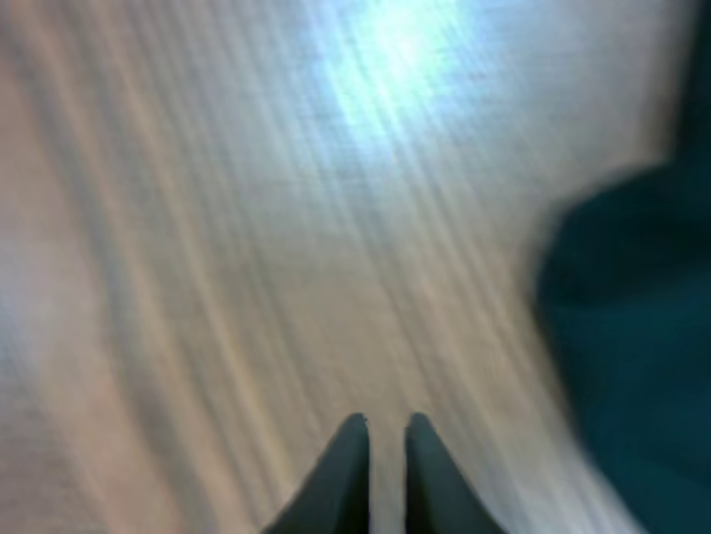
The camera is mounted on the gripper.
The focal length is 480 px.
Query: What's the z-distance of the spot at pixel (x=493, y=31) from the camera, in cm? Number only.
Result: 14.0
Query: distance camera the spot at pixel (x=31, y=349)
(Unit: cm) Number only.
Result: 16.0
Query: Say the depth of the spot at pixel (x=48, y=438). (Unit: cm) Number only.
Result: 15.9
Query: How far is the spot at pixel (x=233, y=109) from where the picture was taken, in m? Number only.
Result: 0.151
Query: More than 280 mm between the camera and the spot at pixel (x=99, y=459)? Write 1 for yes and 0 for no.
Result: 0
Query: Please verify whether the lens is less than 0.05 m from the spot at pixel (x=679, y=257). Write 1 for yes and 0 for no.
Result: 0
